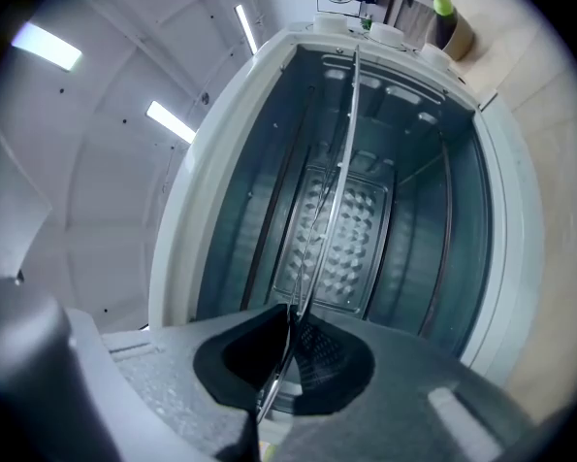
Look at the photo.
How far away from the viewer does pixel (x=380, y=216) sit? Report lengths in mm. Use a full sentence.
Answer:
Pixel (x=380, y=216) appears at a camera distance of 290 millimeters.
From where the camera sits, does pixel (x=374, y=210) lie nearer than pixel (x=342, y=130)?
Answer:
no
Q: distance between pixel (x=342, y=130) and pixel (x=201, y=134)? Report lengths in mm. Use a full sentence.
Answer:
In the real scene, pixel (x=342, y=130) and pixel (x=201, y=134) are separated by 216 millimeters, point to point.
